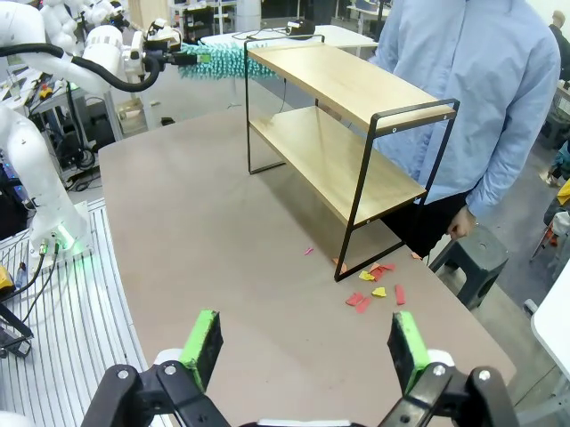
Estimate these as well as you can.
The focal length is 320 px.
Measured in 3D, the distance from point (x=143, y=116) to the slotted metal base plate at (x=80, y=311) is two hundred thirty-eight centimetres.
The camera is separated from the slotted metal base plate at (x=80, y=311) by seventy centimetres.
The Euclidean distance from point (x=276, y=275) to point (x=418, y=64) measures fifty-seven centimetres.
Straight-line distance, point (x=85, y=241) to point (x=151, y=53): fifty-eight centimetres.
